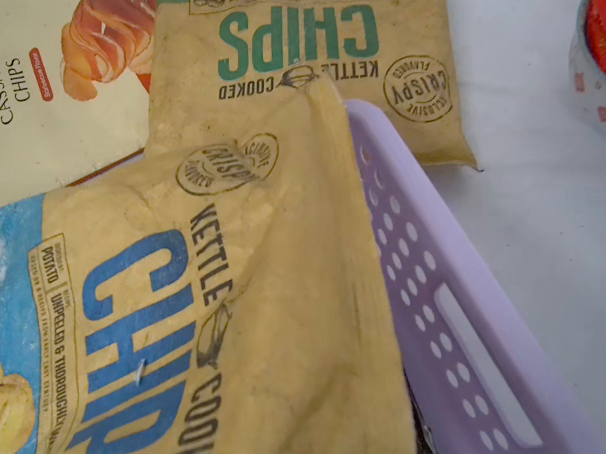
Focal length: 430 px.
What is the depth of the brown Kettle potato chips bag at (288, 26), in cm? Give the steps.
Physical span ~ 21.0 cm
Endpoints: (157, 21), (449, 33)
Span in pixels = sqrt((449 - 157)**2 + (33 - 21)**2) = 292 px
Depth = focal length * physical span / span in pixels = 430 * 21.0 / 292 = 30.9 cm
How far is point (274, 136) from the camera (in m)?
0.151
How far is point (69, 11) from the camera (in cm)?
36.7
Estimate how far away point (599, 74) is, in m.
0.219
